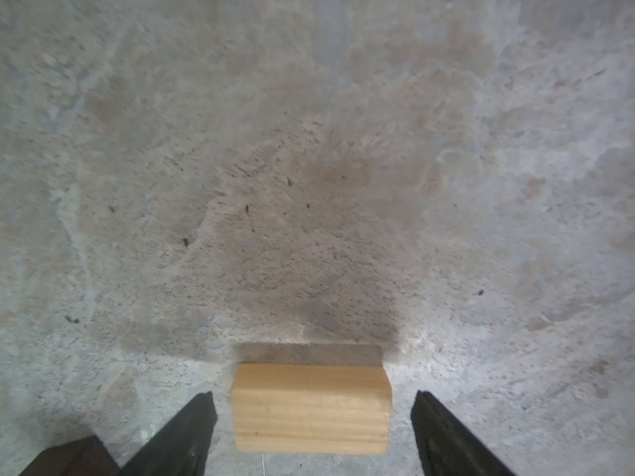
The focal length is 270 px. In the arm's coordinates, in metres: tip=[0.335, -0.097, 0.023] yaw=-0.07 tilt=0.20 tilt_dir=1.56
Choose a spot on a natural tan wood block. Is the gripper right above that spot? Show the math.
Natural tan wood block: at (301, 409)
Spot straight below the gripper: (312, 398)
Error right in the picture ≈ -0.004 m
Error up in the picture ≈ -0.004 m
Picture right, in the arm's axes = (cos(yaw), sin(yaw)) = (cos(-0.07), sin(-0.07)) = (0.998, -0.070)
Picture up, in the arm's axes = (-sin(yaw), cos(yaw)) = (0.070, 0.998)
Move = error right · picture right + error up · picture up = -0.004 · (0.998, -0.070) + (-0.004) · (0.070, 0.998) = (-0.004, -0.004) m
New position = tip + move = (0.335, -0.097) + (-0.004, -0.004) = (0.331, -0.101) m
Length of the move = √((-0.004)² + (-0.004)²) = 0.006 m
Lined up (within 0.02 m)? 0.006 < 0.02, so yes
